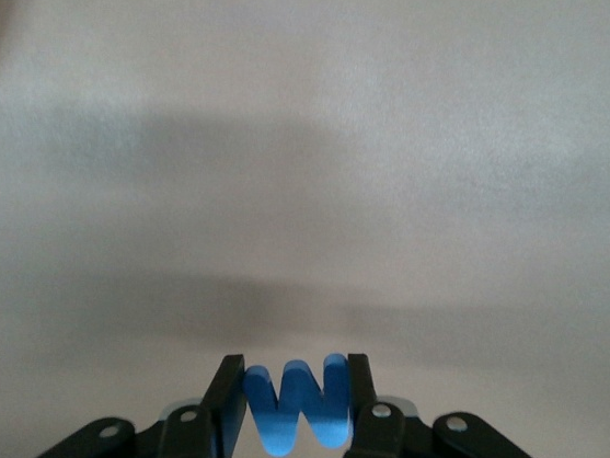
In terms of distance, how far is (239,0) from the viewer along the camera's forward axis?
20.4 cm

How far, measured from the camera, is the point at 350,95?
0.210 meters

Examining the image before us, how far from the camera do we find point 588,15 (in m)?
0.198

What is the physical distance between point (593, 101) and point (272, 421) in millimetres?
213

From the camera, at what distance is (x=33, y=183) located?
224mm

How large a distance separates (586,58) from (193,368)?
26.2cm

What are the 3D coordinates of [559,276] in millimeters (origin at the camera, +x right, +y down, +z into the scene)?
(137, 26, 223)

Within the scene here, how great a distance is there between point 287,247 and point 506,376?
14.3 cm

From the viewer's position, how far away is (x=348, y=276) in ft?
0.744

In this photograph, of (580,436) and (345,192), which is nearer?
(345,192)

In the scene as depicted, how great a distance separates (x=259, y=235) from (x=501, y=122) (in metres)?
0.137

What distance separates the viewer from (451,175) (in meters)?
0.215

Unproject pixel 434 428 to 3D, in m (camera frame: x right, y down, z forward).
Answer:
(0.034, 0.052, 0.110)

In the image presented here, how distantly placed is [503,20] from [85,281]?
0.253 metres

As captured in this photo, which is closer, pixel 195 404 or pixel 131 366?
pixel 195 404

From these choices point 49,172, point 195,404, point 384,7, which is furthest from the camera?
point 49,172

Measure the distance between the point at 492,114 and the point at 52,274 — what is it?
246 mm

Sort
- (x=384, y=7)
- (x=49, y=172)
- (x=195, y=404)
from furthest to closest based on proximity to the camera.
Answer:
(x=49, y=172) → (x=384, y=7) → (x=195, y=404)

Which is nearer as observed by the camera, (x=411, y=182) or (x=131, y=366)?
(x=411, y=182)

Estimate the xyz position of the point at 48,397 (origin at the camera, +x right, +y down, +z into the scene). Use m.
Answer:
(-0.145, 0.095, 0.246)

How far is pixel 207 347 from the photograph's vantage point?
0.237 metres

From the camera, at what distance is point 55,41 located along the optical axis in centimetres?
21.1

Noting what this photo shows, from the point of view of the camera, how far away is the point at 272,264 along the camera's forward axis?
227 mm
